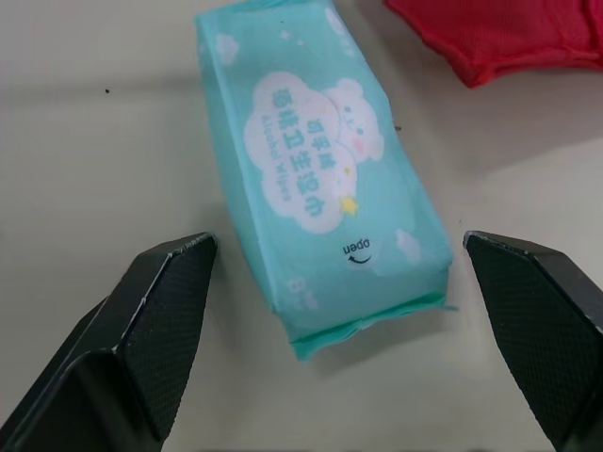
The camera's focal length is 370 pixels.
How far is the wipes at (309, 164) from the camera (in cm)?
9.6
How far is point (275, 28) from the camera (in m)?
0.10
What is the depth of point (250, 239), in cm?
8.7
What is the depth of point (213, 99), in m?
0.10
